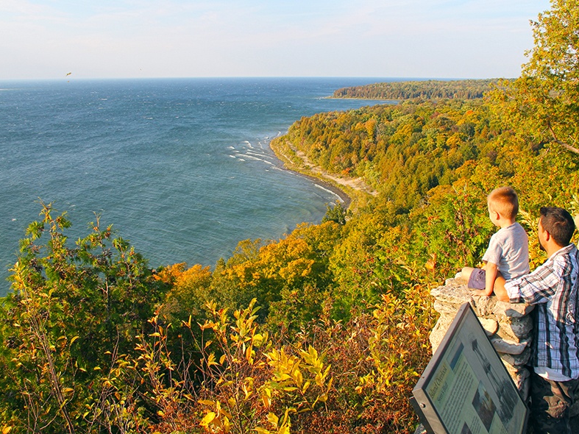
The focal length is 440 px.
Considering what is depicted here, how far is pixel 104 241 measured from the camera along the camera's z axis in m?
38.1

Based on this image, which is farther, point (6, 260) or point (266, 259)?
point (6, 260)

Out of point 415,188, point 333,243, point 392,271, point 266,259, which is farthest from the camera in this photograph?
point 415,188

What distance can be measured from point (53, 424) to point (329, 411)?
4.04m

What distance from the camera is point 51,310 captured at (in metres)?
8.00

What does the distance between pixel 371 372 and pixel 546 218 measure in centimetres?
177

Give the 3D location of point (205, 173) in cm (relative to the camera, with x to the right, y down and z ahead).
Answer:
(-1130, -594, 6006)

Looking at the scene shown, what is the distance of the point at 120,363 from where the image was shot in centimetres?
384

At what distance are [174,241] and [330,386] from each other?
1405 inches

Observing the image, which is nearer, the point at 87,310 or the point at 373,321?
the point at 373,321

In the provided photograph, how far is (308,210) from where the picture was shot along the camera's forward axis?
152 ft

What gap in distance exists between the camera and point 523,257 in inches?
131

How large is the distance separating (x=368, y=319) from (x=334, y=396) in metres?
1.69

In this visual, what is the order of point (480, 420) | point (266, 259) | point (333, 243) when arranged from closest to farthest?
1. point (480, 420)
2. point (266, 259)
3. point (333, 243)

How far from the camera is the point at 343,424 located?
314 centimetres

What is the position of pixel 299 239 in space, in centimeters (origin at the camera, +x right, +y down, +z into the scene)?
(72, 151, 2947)

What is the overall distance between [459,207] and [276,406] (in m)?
5.49

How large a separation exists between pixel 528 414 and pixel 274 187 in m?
51.1

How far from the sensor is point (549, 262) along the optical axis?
3.01 metres

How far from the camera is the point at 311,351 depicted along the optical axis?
9.94 ft

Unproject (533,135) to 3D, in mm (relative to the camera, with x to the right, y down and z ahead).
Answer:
(8589, -2871, 14866)

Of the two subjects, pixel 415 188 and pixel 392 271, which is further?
pixel 415 188

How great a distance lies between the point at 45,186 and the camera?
5116 centimetres
